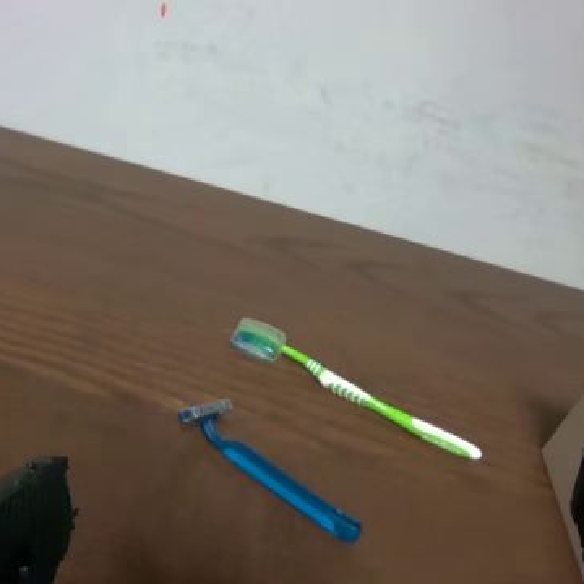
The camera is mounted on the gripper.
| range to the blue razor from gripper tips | 200 mm |
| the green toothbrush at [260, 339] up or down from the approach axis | down |
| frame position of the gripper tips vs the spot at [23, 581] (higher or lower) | higher |
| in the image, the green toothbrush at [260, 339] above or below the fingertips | above |
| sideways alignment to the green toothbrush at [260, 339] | left 36 mm |
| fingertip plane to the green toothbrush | 251 mm |
